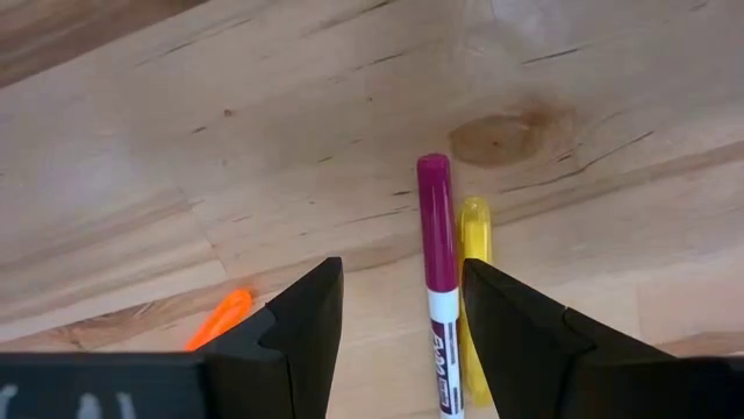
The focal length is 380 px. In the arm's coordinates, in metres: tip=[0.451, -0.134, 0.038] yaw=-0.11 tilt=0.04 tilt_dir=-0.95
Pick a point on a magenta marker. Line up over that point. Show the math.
Magenta marker: at (435, 190)
Going straight down, the gripper lands at: (401, 240)
Offset right in the image ≈ 0.010 m
Offset up in the image ≈ 0.020 m
Image right, in the arm's axes = (cos(yaw), sin(yaw)) = (cos(-0.11), sin(-0.11)) = (0.994, -0.110)
Image up, in the arm's axes = (-sin(yaw), cos(yaw)) = (0.110, 0.994)
Move = offset right * image right + offset up * image up = 0.010 * (0.994, -0.110) + 0.020 * (0.110, 0.994) = (0.012, 0.019) m
Target = tip + move = (0.451, -0.134) + (0.012, 0.019) = (0.463, -0.115) m
Distance to move = sqrt(0.012^2 + 0.019^2) = 0.022 m
Lined up before the move (within 0.02 m)? 0.022 >= 0.02, so no
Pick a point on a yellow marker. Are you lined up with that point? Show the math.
Yellow marker: at (473, 222)
Going straight down, the gripper lands at: (401, 240)
Offset right in the image ≈ 0.023 m
Offset up in the image ≈ 0.010 m
Image right, in the arm's axes = (cos(yaw), sin(yaw)) = (cos(-0.11), sin(-0.11)) = (0.994, -0.110)
Image up, in the arm's axes = (-sin(yaw), cos(yaw)) = (0.110, 0.994)
Move = offset right * image right + offset up * image up = 0.023 * (0.994, -0.110) + 0.010 * (0.110, 0.994) = (0.024, 0.007) m
Target = tip + move = (0.451, -0.134) + (0.024, 0.007) = (0.475, -0.127) m
Distance to move = sqrt(0.024^2 + 0.007^2) = 0.025 m
Lined up (within 0.02 m)? 0.025 >= 0.02, so no
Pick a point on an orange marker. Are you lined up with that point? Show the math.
Orange marker: at (230, 312)
Going straight down, the gripper lands at: (401, 240)
Offset right in the image ≈ -0.065 m
Offset up in the image ≈ -0.031 m
Image right, in the arm's axes = (cos(yaw), sin(yaw)) = (cos(-0.11), sin(-0.11)) = (0.994, -0.110)
Image up, in the arm's axes = (-sin(yaw), cos(yaw)) = (0.110, 0.994)
Move = offset right * image right + offset up * image up = -0.065 * (0.994, -0.110) + (-0.031) * (0.110, 0.994) = (-0.068, -0.024) m
Target = tip + move = (0.451, -0.134) + (-0.068, -0.024) = (0.383, -0.158) m
Distance to move = sqrt((-0.068)^2 + (-0.024)^2) = 0.072 m
Lined up (within 0.02 m)? 0.072 >= 0.02, so no
